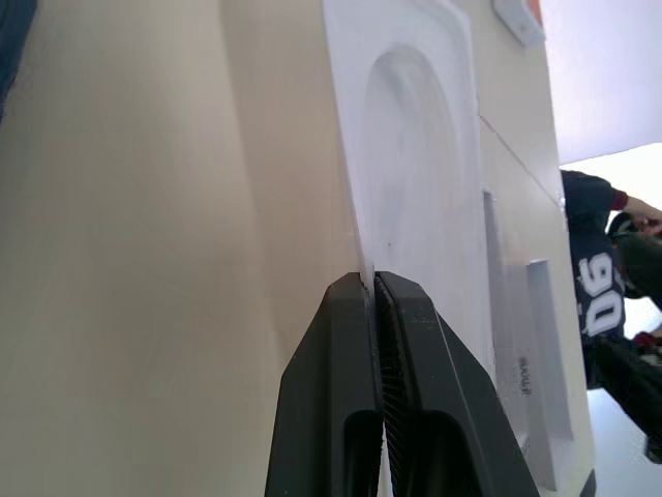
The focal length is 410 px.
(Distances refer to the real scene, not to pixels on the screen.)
what is distance between the spot at (432, 54) and the spot at (385, 85)
Tell me briefly. -> I'd say 1.1 inches.
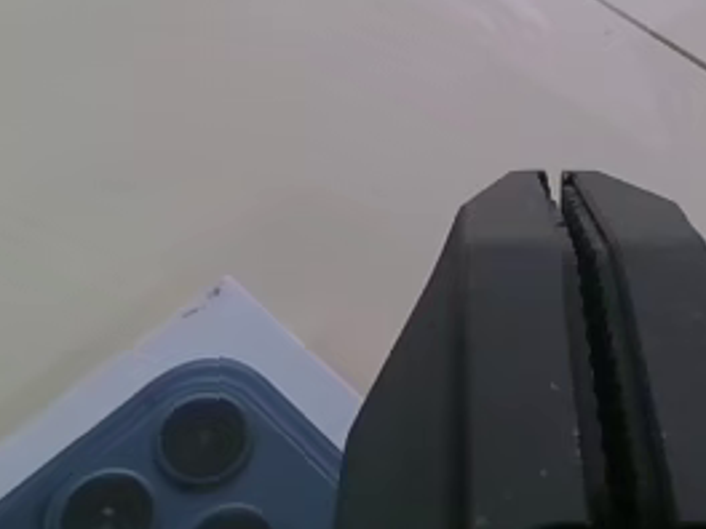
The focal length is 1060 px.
what is distance between the spot at (635, 102) and the spot at (38, 500)
Tell me briefly. -> I'd say 6.2 inches.
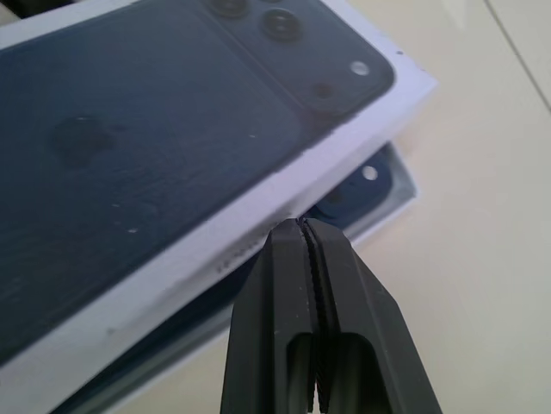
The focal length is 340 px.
what is distance between the white box at (407, 184) and the spot at (277, 166)
Tell me briefly. -> I'd say 3.0 inches.
